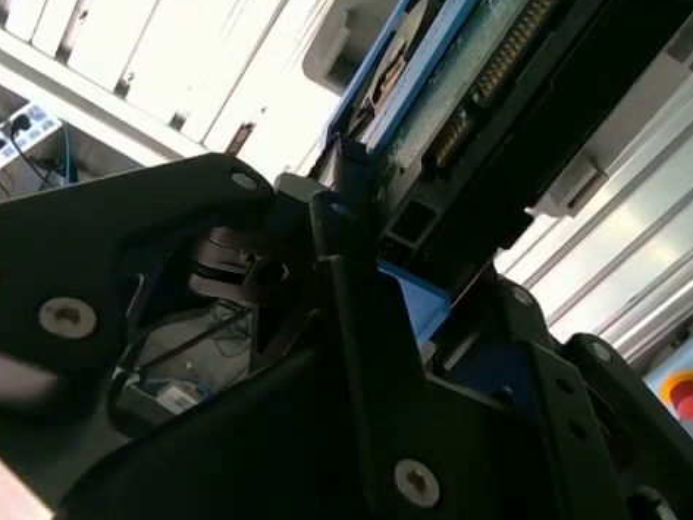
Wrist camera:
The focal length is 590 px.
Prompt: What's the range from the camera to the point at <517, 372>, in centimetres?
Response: 9.9 centimetres

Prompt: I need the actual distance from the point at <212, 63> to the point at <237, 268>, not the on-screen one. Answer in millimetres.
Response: 294 millimetres

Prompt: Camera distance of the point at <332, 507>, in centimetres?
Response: 6.6 centimetres

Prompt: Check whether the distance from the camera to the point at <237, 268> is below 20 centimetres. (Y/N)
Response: Y

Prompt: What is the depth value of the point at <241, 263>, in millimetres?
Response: 108 millimetres

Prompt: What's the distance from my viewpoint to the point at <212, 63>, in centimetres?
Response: 36.6 centimetres

